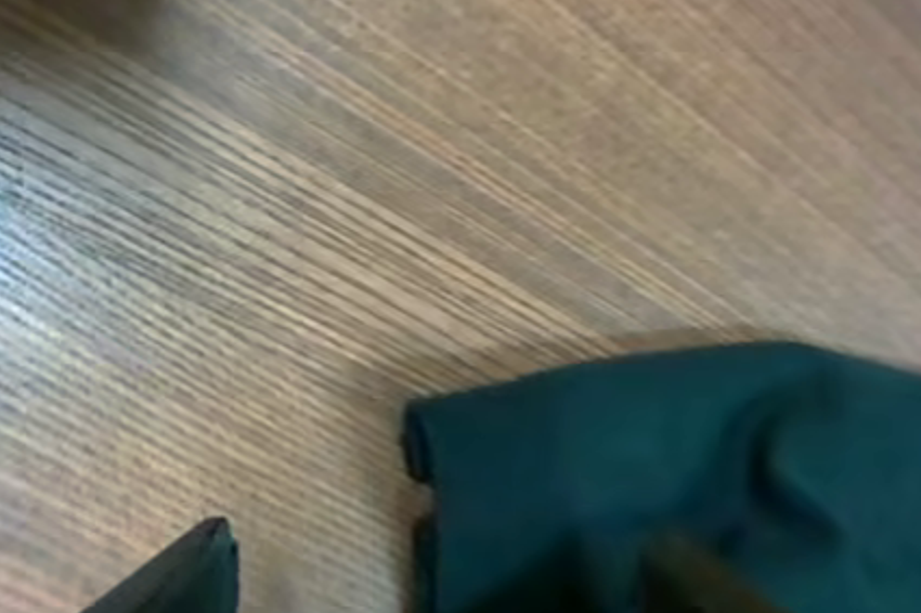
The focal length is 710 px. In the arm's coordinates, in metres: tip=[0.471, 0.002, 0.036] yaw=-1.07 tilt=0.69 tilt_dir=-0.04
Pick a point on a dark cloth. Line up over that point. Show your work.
Dark cloth: at (911, 499)
Spot straight below the gripper: (342, 501)
Error right in the picture ≈ 0.165 m
Error up in the picture ≈ -0.008 m
Picture right, in the arm's axes = (cos(yaw), sin(yaw)) = (cos(-1.07), sin(-1.07)) = (0.480, -0.877)
Picture up, in the arm's axes = (-sin(yaw), cos(yaw)) = (0.877, 0.480)
Move = error right * picture right + error up * picture up = 0.165 * (0.480, -0.877) + (-0.008) * (0.877, 0.480) = (0.072, -0.149) m
New position = tip + move = (0.471, 0.002) + (0.072, -0.149) = (0.543, -0.147) m
Length of the move = sqrt(0.072^2 + (-0.149)^2) = 0.165 m
Already lined up (within 0.02 m)? 0.165 >= 0.02, so no
